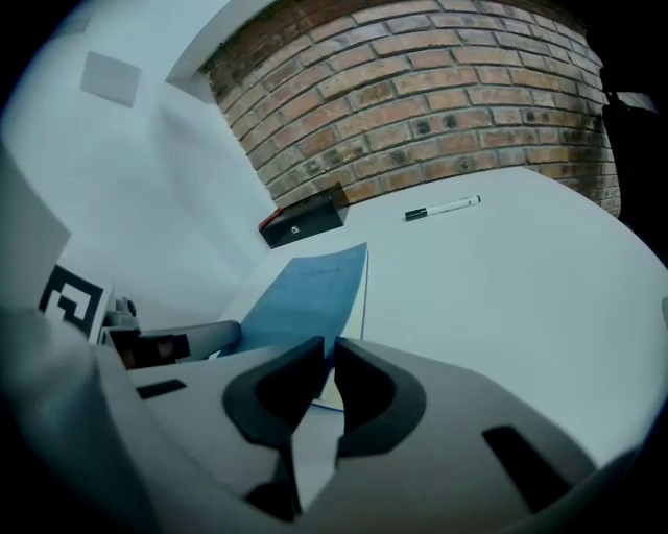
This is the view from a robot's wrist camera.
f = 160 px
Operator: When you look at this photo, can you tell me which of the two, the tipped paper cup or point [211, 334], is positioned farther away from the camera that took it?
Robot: I don't see a tipped paper cup.
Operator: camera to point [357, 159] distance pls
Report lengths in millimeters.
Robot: Close to 384 millimetres.
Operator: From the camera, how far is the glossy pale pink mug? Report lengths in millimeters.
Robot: This photo doesn't show any glossy pale pink mug.
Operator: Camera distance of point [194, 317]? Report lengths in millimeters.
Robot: Estimated at 260 millimetres.
